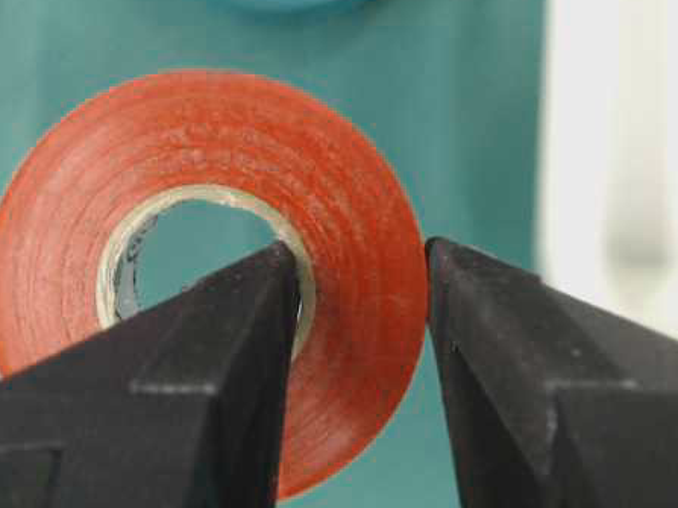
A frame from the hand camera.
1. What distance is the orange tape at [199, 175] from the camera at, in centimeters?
16.2 centimeters
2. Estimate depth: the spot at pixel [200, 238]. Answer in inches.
9.4 inches
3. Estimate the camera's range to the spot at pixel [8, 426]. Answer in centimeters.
8.2 centimeters
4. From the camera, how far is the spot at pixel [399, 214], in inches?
6.4 inches
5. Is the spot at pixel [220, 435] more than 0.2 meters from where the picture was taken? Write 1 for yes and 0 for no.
0
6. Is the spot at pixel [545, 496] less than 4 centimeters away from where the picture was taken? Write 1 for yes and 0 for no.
0
